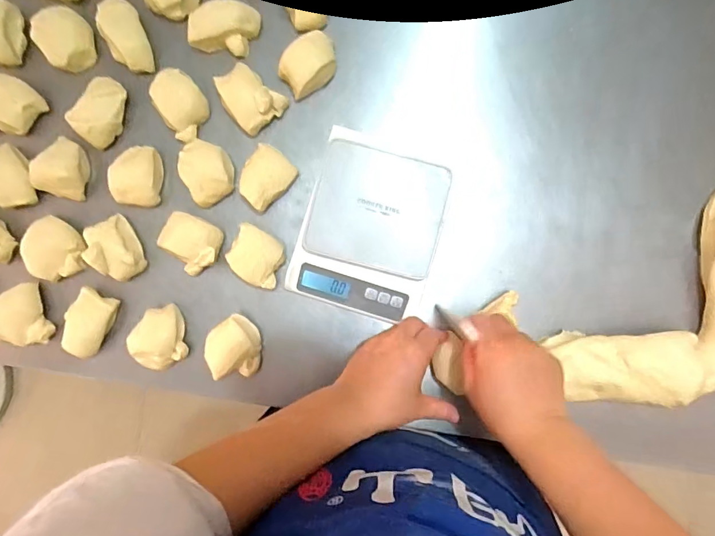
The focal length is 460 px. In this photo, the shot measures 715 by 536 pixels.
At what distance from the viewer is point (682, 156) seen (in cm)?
51.2

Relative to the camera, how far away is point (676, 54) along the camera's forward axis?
20.35 inches

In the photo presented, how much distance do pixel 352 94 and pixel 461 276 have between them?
24.3cm

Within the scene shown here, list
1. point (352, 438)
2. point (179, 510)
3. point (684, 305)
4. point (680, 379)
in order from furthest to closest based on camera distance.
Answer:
point (684, 305) → point (680, 379) → point (352, 438) → point (179, 510)

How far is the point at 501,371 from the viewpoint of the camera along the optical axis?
0.40 metres

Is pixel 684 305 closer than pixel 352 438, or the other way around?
pixel 352 438

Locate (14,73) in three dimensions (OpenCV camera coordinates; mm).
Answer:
(-390, -221, 518)

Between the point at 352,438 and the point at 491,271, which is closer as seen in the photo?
the point at 352,438

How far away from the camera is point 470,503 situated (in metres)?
0.32

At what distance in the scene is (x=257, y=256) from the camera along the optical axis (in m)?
0.49

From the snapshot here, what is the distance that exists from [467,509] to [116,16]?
57.1 centimetres

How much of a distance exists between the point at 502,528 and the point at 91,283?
0.48m

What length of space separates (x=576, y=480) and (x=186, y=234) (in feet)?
1.37

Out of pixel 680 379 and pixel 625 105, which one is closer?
pixel 680 379

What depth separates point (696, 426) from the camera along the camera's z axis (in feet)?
1.73

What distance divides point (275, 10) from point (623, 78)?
40.0 centimetres

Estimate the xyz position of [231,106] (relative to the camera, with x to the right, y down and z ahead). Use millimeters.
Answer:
(-135, -173, 490)

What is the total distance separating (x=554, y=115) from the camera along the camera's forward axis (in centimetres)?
52.5

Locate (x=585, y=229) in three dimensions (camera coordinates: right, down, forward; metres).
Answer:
(0.260, -0.044, 0.519)

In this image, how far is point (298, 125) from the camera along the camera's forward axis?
514 mm

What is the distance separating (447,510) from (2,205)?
541mm

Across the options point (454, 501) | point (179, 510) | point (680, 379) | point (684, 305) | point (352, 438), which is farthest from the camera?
point (684, 305)

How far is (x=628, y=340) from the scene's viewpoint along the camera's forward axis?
0.48 meters
